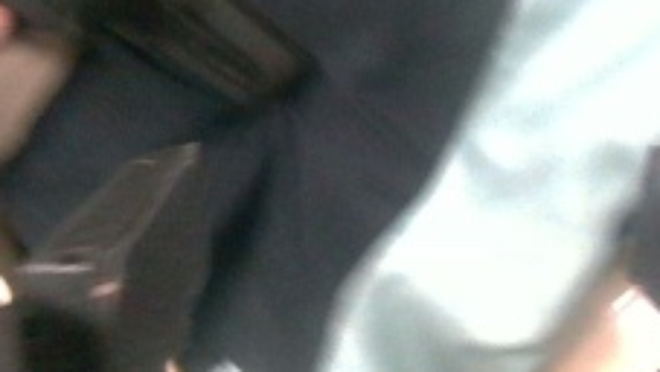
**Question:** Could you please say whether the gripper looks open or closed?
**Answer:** It looks open

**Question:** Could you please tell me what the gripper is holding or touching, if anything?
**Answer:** Apparently touching dark fabric

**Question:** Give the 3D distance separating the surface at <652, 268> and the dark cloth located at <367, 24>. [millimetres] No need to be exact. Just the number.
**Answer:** 96

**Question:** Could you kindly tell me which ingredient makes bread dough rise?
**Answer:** Yeast

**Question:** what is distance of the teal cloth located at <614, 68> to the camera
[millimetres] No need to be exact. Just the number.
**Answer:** 150

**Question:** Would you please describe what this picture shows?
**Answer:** A blurry close-up shows dark navy fabric beside a bright, pale greenish-white cloth, with dark, shiny pieces that look like gripper fingers on the left.

